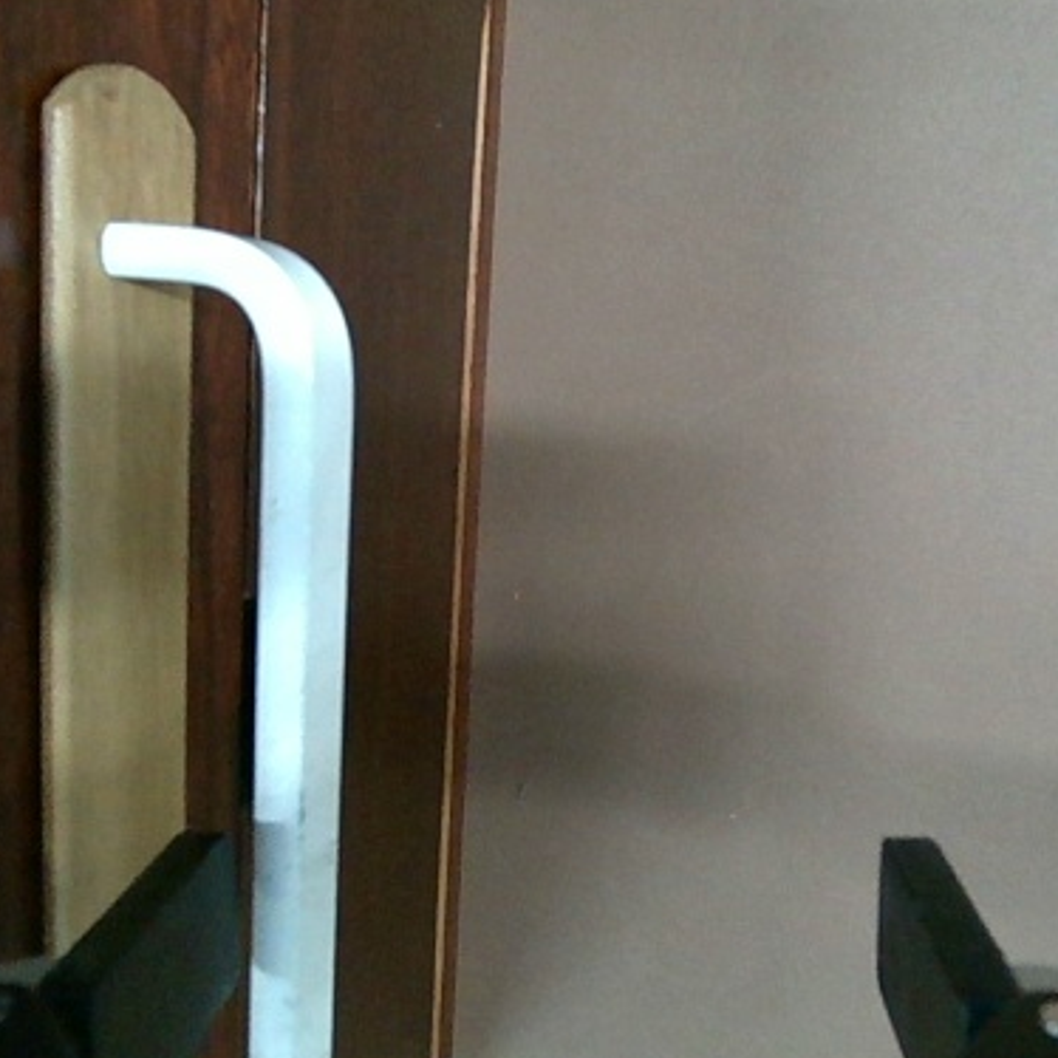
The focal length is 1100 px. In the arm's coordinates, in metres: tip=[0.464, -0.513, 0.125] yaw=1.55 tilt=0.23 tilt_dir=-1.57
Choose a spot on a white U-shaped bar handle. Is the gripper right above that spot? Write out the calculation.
White U-shaped bar handle: pixel (301, 637)
Where the gripper would land: (703, 664)
Error right in the image ≈ -0.028 m
Error up in the image ≈ 0.042 m
Image right, in the arm's axes = (cos(yaw), sin(yaw)) = (cos(1.55), sin(1.55)) = (0.021, 1.000)
Image up, in the arm's axes = (-sin(yaw), cos(yaw)) = (-1.000, 0.021)
Move = error right * image right + error up * image up = -0.028 * (0.021, 1.000) + 0.042 * (-1.000, 0.021) = (-0.043, -0.027) m
New position = tip + move = (0.464, -0.513) + (-0.043, -0.027) = (0.421, -0.540) m
Distance to move = sqrt((-0.043)^2 + (-0.027)^2) = 0.051 m
Lined up (within 0.02 m)? 0.051 >= 0.02, so no
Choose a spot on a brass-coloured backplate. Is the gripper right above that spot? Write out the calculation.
Brass-coloured backplate: pixel (117, 496)
Where the gripper would land: (703, 664)
Error right in the image ≈ -0.057 m
Error up in the image ≈ 0.061 m
Image right, in the arm's axes = (cos(yaw), sin(yaw)) = (cos(1.55), sin(1.55)) = (0.021, 1.000)
Image up, in the arm's axes = (-sin(yaw), cos(yaw)) = (-1.000, 0.021)
Move = error right * image right + error up * image up = -0.057 * (0.021, 1.000) + 0.061 * (-1.000, 0.021) = (-0.062, -0.056) m
New position = tip + move = (0.464, -0.513) + (-0.062, -0.056) = (0.402, -0.569) m
Distance to move = sqrt((-0.062)^2 + (-0.056)^2) = 0.084 m
Lined up (within 0.02 m)? 0.084 >= 0.02, so no
